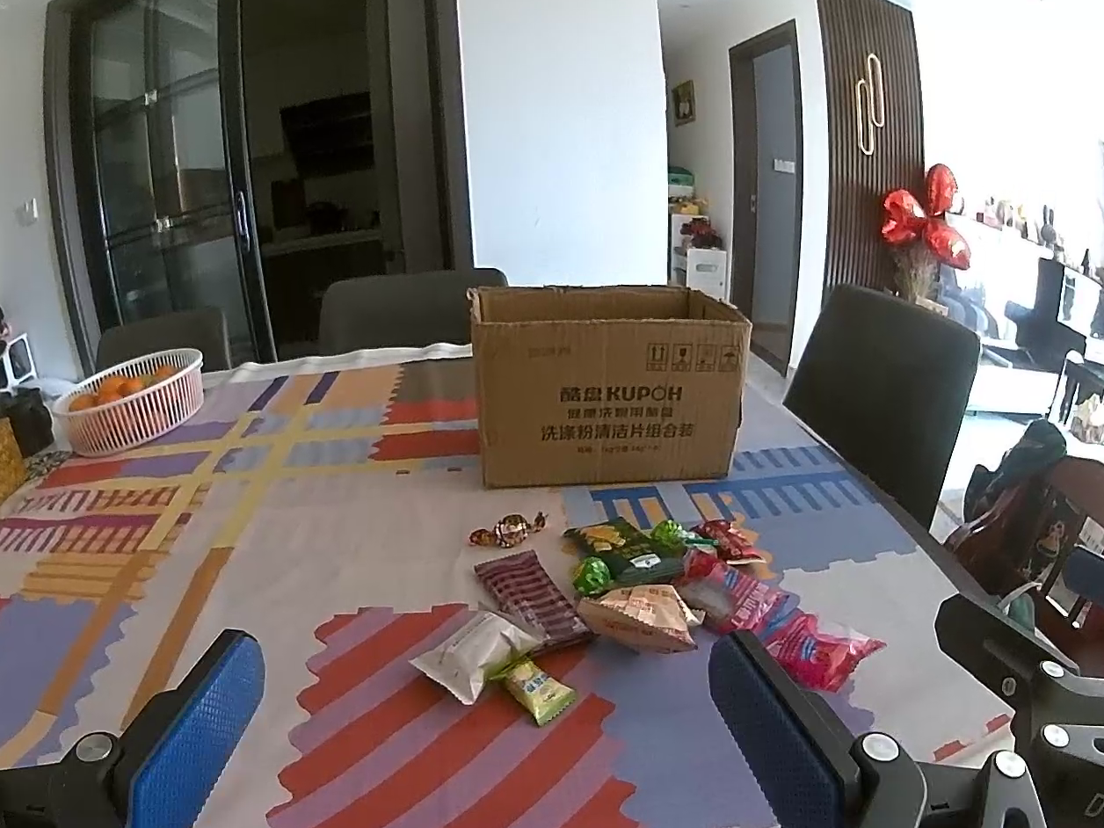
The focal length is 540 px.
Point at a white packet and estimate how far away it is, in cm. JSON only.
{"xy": [490, 637], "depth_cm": 29.4}
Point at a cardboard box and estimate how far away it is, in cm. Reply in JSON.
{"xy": [597, 384], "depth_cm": 42.2}
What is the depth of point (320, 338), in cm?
98.2
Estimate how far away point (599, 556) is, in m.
0.37
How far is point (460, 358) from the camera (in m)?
0.82
